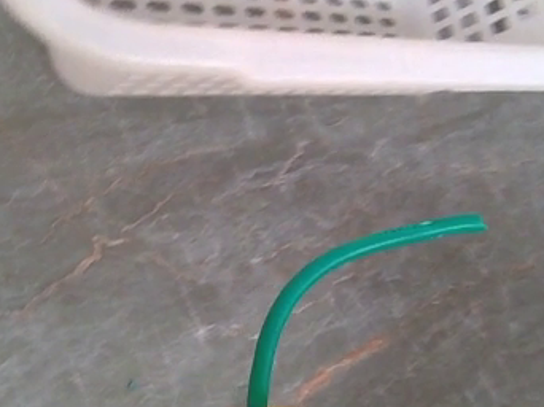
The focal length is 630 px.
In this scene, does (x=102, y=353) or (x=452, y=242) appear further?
(x=452, y=242)

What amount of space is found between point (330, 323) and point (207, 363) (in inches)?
2.36

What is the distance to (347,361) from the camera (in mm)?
274

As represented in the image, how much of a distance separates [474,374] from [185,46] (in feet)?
0.744

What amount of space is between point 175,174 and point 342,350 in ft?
0.345

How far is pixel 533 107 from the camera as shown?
379mm

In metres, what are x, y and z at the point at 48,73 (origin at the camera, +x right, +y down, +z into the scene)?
(-0.089, -0.052, 0.246)

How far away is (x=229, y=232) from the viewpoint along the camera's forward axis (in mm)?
264

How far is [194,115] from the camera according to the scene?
271mm

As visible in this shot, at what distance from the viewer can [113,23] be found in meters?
0.147

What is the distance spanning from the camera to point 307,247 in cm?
28.0

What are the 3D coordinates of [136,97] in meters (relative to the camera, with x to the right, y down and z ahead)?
(-0.057, -0.044, 0.261)

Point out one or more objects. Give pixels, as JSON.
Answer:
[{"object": "thin teal-green cable", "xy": [295, 291]}]

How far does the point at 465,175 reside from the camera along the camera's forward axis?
33.7cm

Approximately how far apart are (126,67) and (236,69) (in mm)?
28

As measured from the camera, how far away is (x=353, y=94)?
316 millimetres

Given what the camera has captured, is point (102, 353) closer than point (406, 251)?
Yes
